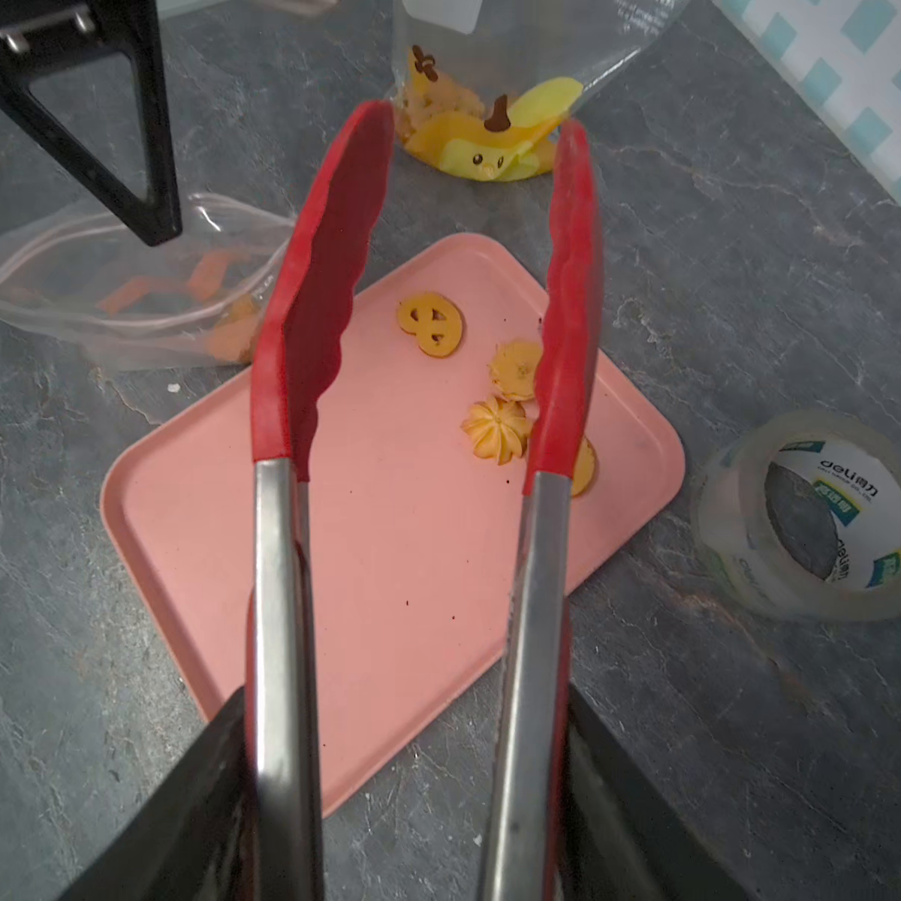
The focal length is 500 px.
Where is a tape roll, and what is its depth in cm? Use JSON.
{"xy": [821, 445], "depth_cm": 28.4}
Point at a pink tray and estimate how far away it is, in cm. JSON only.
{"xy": [411, 508], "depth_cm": 30.5}
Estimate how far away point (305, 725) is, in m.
0.072
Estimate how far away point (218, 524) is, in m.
0.302
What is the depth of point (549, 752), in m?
0.071
